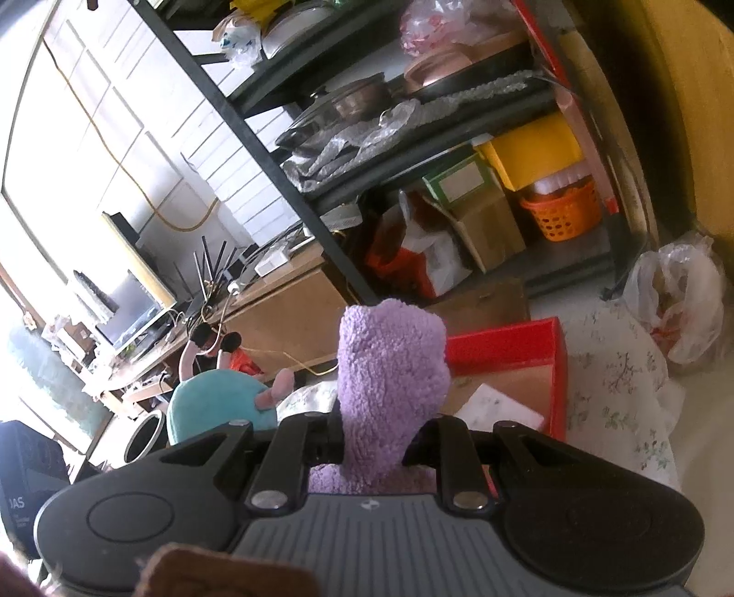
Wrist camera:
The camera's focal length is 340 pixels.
Input: What's the depth to the point at (616,331)? Tell me briefly.
Output: 328 millimeters or so.
Input: Could you check which is nearer to the camera, the point at (614,354) or the point at (187,266)? Tell me briefly.
Output: The point at (614,354) is the nearer one.
Input: which of the point at (92,403) and the point at (230,125) does the camera see from farther away
Tell me briefly.
Output: The point at (92,403), it's more distant.
Input: The point at (464,382) vs the point at (556,282): is the first one nearer the camera?
Output: yes
Input: Estimate the distance that separates the point at (616,331) and the point at (464,382). Tell me briefly.
Output: Roughly 207 millimeters in a straight line.
Input: Between the point at (92,403) and the point at (187,266), how far is it? Tell me briefly.
Output: My estimate is 2603 millimeters.
Input: How far do you reckon the point at (230,125) is from the point at (556,282)? Tell me briefly.
Output: Roughly 725 millimeters.
